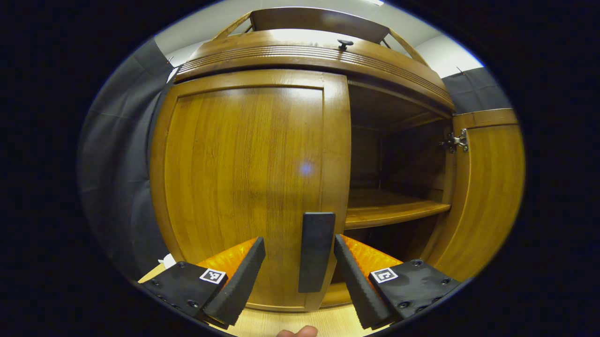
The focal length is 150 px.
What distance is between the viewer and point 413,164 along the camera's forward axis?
34.4 cm

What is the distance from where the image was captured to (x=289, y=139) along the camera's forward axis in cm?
15.9

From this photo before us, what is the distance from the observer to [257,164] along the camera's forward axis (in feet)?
0.521

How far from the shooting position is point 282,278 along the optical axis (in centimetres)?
17.1

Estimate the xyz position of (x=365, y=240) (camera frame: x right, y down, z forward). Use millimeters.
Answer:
(304, 357, 570)

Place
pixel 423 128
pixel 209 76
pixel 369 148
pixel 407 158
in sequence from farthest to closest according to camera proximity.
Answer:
pixel 369 148 → pixel 407 158 → pixel 423 128 → pixel 209 76

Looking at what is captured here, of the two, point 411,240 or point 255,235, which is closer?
point 255,235

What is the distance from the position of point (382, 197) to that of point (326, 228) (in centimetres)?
29.2

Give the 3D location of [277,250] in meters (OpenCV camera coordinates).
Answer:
(-0.028, 0.115, 0.167)

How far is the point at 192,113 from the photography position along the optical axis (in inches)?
5.79

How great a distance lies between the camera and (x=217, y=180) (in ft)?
0.515

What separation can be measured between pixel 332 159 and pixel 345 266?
0.122 m

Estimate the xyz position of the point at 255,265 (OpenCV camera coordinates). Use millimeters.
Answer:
(-38, 94, 104)

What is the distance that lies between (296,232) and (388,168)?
1.519ft

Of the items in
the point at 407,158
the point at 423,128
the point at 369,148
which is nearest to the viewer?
the point at 423,128

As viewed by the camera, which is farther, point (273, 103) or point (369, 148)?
point (369, 148)

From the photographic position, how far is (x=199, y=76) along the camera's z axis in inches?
5.79

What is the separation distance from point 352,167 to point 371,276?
50.2 cm

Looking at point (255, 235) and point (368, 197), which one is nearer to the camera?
point (255, 235)

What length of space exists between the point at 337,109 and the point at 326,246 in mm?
173

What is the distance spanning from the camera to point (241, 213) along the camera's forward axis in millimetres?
161

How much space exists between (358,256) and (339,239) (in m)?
0.037

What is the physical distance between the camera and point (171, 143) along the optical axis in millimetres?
146
